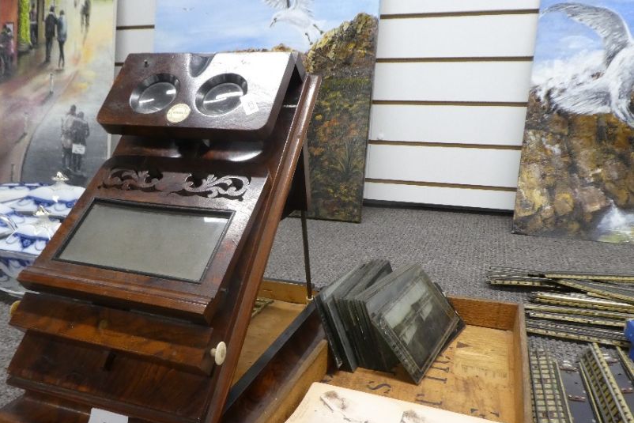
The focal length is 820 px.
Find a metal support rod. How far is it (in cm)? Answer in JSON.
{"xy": [306, 255], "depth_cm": 108.2}
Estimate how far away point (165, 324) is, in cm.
78.3
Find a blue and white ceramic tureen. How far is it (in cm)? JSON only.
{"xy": [19, 250], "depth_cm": 115.1}
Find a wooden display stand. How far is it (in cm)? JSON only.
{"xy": [167, 274], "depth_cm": 79.1}
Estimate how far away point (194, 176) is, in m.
0.87
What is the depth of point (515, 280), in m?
1.33
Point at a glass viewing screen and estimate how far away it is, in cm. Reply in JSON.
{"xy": [145, 240], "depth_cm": 83.0}
